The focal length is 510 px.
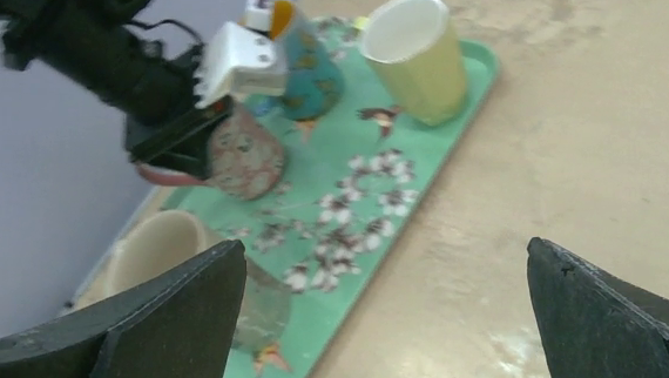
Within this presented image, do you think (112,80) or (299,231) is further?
(299,231)

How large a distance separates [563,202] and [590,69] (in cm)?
14.9

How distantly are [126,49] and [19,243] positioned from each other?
38.6 cm

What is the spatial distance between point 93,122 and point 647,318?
2.315 ft

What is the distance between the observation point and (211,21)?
0.758 metres

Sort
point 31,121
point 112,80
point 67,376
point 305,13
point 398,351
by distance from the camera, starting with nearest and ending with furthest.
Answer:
point 67,376 < point 112,80 < point 398,351 < point 31,121 < point 305,13

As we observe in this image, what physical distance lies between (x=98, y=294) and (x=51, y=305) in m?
0.092

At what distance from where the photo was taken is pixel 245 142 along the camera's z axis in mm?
531

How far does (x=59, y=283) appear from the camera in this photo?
70.4 centimetres

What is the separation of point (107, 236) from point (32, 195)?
0.114 meters

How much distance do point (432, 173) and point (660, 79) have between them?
22.5 centimetres

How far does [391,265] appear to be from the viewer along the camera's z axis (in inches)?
18.56

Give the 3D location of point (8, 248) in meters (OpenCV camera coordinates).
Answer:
(-0.387, 0.071, 0.648)

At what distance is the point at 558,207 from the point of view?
0.422 metres

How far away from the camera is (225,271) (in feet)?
0.431

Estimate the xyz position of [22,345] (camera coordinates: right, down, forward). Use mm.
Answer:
(-44, 22, 76)

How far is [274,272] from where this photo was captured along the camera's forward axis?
0.528 meters

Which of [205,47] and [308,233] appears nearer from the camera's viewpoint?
[205,47]

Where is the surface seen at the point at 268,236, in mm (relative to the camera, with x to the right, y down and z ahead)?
(-69, 51, 557)

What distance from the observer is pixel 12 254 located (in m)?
0.653

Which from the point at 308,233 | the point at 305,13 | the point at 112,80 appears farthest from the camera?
the point at 305,13

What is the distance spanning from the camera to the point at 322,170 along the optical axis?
1.859 feet

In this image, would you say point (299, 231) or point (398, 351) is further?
point (299, 231)
